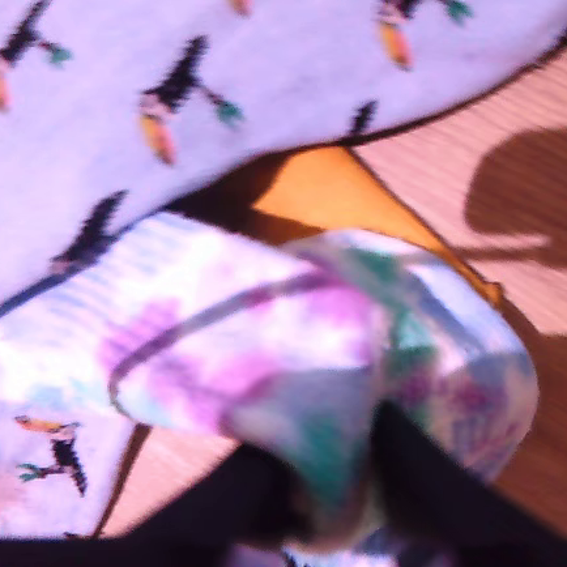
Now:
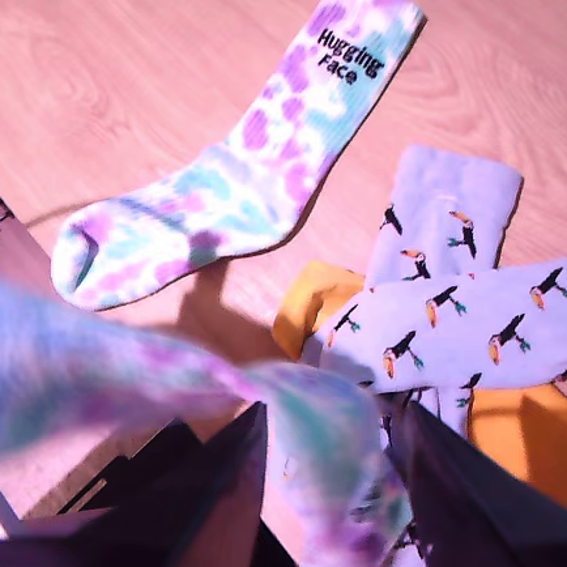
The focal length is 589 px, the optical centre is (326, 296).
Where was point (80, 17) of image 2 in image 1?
out of view
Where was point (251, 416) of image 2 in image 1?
on the gripper
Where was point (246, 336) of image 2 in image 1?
out of view
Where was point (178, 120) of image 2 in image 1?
out of view
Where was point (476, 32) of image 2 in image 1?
out of view
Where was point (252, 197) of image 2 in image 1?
out of view
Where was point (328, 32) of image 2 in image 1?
out of view
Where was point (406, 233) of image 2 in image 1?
out of view
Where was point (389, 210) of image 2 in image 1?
out of view
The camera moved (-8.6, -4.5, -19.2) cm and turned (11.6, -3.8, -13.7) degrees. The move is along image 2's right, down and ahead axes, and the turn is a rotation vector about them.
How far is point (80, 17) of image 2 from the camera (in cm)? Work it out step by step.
In image 1: out of view, so can't triangulate
Estimated depth ≈ 47.0 cm
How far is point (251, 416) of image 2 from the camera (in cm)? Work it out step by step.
In image 1: it moves with the camera, so can't triangulate
Estimated depth ≈ 12.0 cm
